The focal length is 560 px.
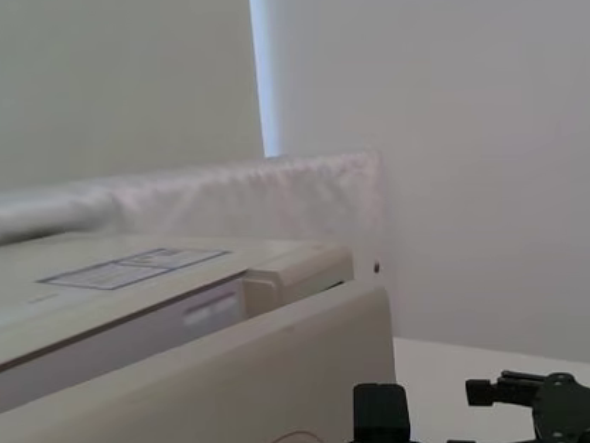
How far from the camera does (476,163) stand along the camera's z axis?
87.7 centimetres

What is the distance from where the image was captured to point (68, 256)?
0.397 meters

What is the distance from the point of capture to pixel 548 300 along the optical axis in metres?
0.856

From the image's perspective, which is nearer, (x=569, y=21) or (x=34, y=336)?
(x=34, y=336)

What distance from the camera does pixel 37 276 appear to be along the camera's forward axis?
34.0 centimetres

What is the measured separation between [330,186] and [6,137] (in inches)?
17.78

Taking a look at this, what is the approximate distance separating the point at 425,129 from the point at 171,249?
2.045 feet

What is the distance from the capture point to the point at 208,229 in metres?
0.679

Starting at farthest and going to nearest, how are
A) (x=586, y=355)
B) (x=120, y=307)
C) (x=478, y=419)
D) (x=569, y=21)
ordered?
1. (x=586, y=355)
2. (x=569, y=21)
3. (x=478, y=419)
4. (x=120, y=307)

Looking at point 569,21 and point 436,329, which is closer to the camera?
point 569,21

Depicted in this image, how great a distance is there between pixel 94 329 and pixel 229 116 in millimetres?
771

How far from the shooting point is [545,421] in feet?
1.102

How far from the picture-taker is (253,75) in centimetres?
102.7

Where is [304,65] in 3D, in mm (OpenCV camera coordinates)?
(19, -282, 1008)

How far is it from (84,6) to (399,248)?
2.002 ft

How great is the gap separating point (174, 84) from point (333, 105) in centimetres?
28.3

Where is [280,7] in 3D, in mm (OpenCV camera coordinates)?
(-25, -389, 1011)

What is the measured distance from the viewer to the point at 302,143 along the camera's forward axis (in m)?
1.045

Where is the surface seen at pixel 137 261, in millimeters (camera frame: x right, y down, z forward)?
(-97, 24, 362)

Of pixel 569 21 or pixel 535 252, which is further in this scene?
pixel 535 252

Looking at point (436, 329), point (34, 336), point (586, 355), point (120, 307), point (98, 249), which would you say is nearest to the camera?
point (34, 336)

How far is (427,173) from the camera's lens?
924mm

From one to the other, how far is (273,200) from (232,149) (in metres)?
0.236
